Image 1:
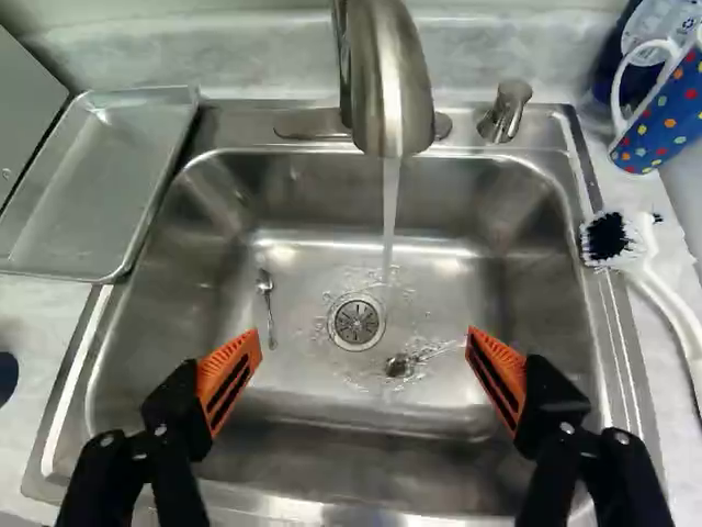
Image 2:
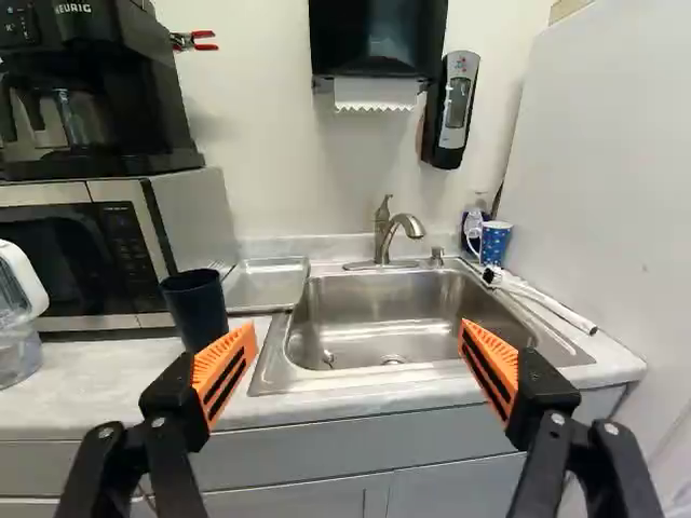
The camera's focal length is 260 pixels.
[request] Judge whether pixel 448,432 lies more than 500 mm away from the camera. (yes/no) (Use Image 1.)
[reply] No.
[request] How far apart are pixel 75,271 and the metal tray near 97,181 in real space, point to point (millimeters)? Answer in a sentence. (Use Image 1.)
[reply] The actual distance between pixel 75,271 and the metal tray near 97,181 is close to 150 mm.
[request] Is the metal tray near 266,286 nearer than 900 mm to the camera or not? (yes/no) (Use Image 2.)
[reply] Yes.
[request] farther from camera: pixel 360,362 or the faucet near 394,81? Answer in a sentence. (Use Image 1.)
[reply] Of pixel 360,362 and the faucet near 394,81, the one sitting further away is pixel 360,362.
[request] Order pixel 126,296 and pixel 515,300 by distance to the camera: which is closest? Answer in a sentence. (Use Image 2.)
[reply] Comparing how far pixel 126,296 and pixel 515,300 are from the camera, the nearer is pixel 126,296.
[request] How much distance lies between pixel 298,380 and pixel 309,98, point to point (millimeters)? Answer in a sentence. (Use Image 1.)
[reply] Measured point to point, pixel 298,380 and pixel 309,98 are 477 mm apart.
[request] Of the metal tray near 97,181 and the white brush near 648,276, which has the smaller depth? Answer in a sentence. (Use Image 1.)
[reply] Looking at the metal tray near 97,181 and the white brush near 648,276, what sits nearer the lens is the white brush.
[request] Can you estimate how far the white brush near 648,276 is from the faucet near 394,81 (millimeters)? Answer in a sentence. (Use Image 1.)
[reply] Measured point to point, the faucet near 394,81 and the white brush near 648,276 are 324 mm apart.
